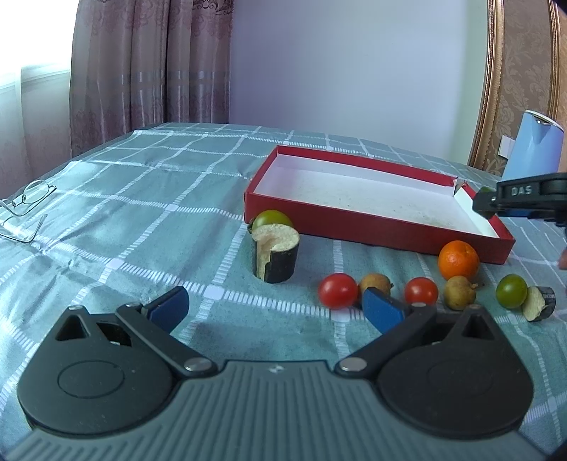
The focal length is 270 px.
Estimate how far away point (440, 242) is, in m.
0.225
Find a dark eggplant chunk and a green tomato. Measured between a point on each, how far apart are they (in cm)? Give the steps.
Dark eggplant chunk: pixel (275, 253), depth: about 18.1 cm
Green tomato: pixel (271, 219), depth: about 21.9 cm
Offset across the image: about 2.5 cm
Depth offset = 21.9 - 18.1 = 3.8 cm
Total distance = sqrt(offset across the image^2 + depth offset^2) = sqrt(2.5^2 + 3.8^2) = 4.5 cm
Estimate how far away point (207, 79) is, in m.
1.144
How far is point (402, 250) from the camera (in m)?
0.244
